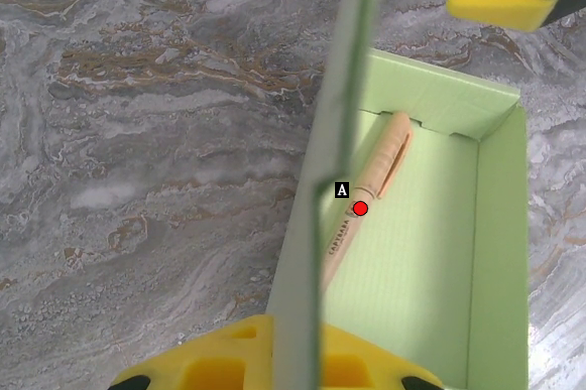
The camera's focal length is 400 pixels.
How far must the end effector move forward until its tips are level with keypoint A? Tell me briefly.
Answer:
Approximately 0.112 m.
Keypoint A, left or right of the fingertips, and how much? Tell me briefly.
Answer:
0.045 m right, roughly.
